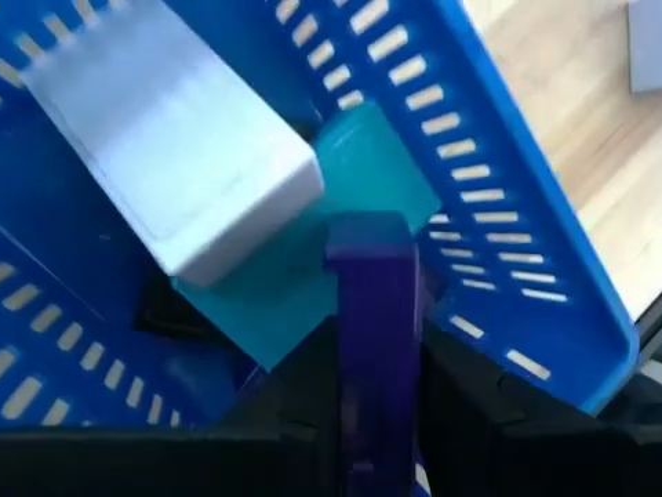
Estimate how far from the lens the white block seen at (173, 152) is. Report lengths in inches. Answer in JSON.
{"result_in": 3.2}
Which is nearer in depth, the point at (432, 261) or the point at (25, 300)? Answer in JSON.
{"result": "point at (25, 300)"}
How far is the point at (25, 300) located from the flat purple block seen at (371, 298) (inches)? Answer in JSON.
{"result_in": 3.4}
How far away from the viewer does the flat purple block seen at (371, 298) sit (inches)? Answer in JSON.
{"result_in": 2.9}
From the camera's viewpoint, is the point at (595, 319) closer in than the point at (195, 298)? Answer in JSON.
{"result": false}
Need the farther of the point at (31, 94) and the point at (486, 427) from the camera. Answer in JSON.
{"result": "point at (31, 94)"}
